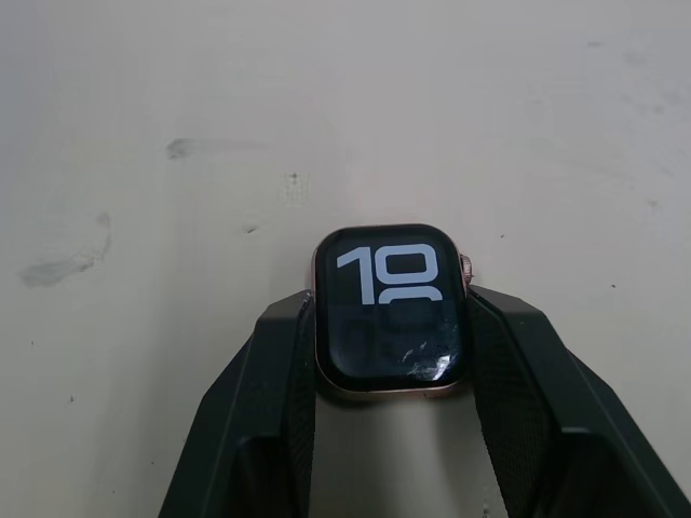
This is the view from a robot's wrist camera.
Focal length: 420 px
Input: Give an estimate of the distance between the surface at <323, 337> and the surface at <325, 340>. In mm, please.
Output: 1 mm
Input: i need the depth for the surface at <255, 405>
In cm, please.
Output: 6.1 cm
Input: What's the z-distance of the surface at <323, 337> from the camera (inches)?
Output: 3.6 in
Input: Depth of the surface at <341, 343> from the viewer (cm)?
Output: 8.9 cm
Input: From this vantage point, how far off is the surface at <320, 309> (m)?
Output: 0.094 m
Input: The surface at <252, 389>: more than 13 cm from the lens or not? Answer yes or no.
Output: no
